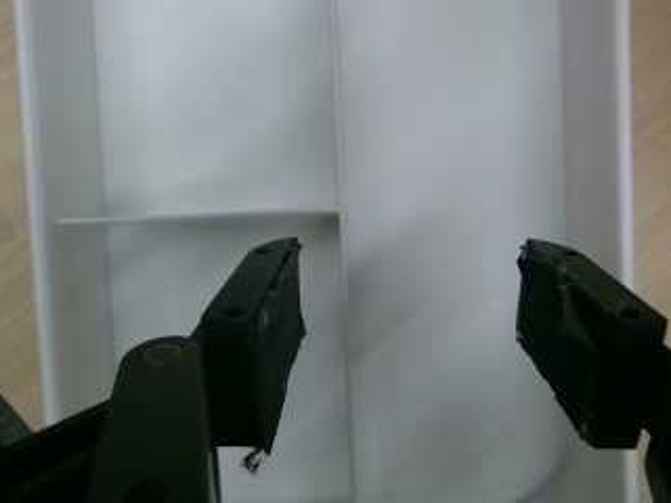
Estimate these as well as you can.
(1) Locate the tray and estimate the distance from the camera (centimetres). It may not be in the frame, in which case answer "n/a".
Solution: (453, 126), 14.6 centimetres
(2) What's the distance to the spot at pixel (80, 267) from the camera position, in centimetres?
Solution: Somewhere near 13.7 centimetres.
(3) Estimate the distance from the camera to the spot at pixel (336, 82). [centimetres]
Solution: It's 14.6 centimetres away.
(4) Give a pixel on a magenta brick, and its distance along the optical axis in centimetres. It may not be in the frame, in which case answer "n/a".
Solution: n/a
